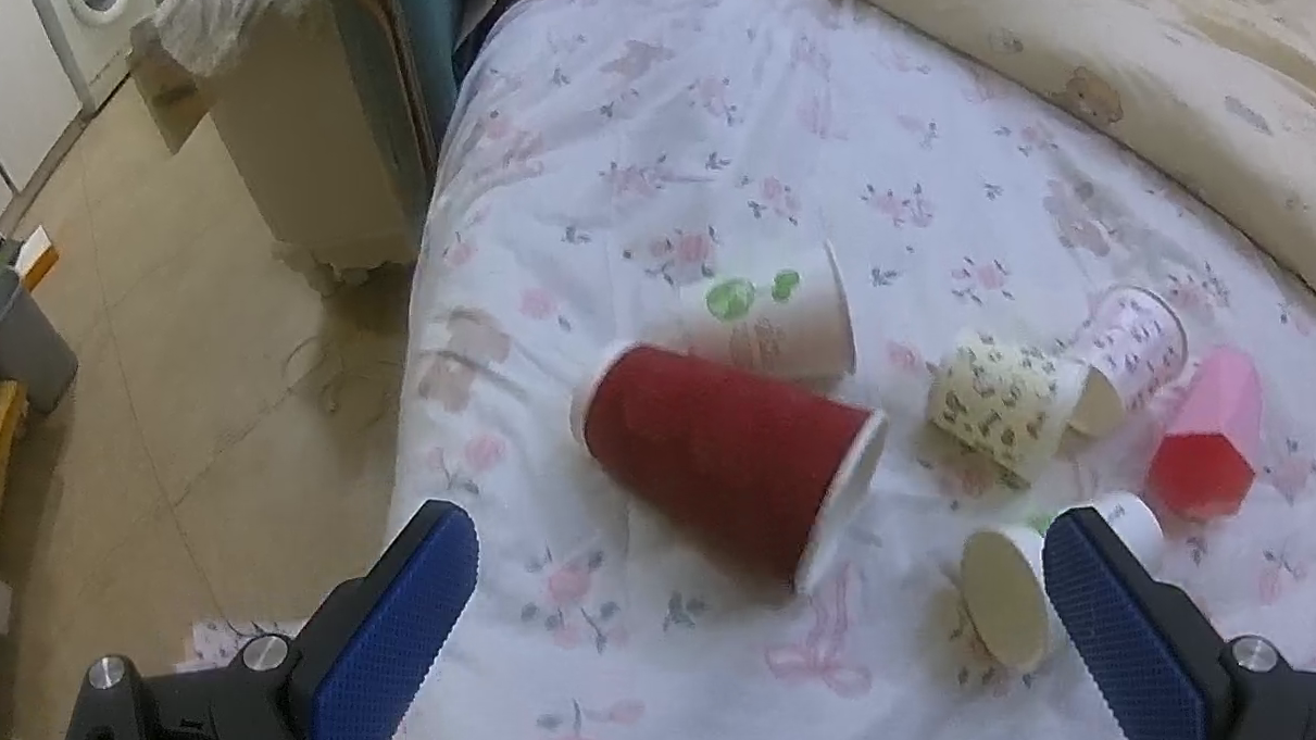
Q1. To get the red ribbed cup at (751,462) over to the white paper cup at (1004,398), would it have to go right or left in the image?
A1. right

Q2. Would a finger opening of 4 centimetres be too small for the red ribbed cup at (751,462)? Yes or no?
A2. yes

